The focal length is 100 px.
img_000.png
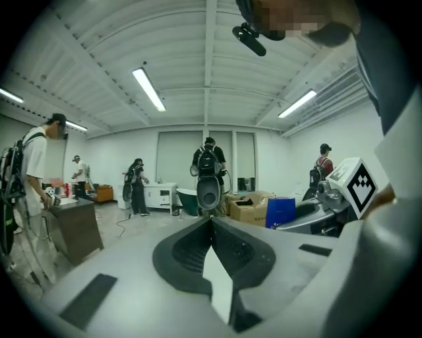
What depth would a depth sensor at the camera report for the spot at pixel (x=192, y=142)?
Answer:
11.2 feet
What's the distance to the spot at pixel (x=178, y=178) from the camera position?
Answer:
10.8 feet
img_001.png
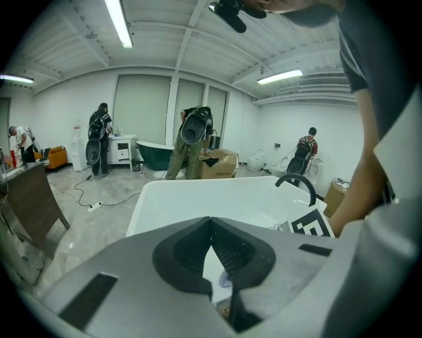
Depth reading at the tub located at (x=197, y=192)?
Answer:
2.5 feet
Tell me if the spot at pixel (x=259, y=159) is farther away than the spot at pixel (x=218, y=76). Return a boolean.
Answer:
true
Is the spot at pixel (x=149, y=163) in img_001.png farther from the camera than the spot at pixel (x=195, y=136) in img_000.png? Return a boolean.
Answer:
false
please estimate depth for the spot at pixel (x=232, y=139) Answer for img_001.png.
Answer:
12.1 feet
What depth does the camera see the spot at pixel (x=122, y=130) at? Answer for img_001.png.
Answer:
7.3 feet
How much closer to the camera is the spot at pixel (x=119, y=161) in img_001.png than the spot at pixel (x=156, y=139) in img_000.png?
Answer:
3.9 feet
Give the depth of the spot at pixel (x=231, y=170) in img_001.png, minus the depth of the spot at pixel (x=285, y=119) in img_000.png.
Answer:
-1.8 feet
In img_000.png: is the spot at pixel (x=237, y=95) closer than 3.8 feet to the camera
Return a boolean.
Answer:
false
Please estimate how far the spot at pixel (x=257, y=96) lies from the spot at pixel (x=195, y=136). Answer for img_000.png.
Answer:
7.4 feet
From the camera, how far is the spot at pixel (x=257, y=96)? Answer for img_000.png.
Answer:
6.8 feet
